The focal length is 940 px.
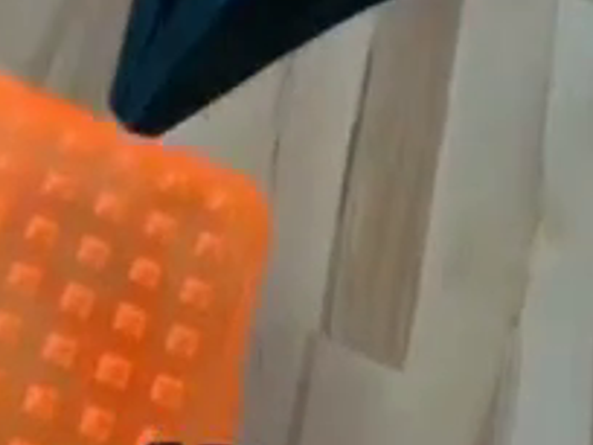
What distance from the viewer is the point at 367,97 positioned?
45.7 centimetres

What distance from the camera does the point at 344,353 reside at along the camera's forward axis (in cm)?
38.5

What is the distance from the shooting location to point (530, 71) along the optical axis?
0.51 metres

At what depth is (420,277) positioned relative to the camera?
42.1cm

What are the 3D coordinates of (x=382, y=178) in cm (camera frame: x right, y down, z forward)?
(3.5, -1.8, 43.7)

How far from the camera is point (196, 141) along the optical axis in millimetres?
403

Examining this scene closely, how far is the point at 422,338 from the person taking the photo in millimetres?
405

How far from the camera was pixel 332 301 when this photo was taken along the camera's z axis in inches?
15.56

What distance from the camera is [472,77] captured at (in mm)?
493

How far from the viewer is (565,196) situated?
1.579 ft

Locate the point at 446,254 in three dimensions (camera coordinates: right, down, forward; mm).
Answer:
(63, 15, 432)
